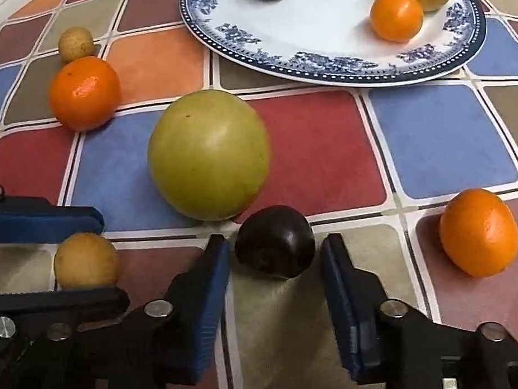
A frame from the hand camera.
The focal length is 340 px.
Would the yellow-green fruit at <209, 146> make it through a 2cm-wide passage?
No
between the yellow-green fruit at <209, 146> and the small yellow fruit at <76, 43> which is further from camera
The small yellow fruit
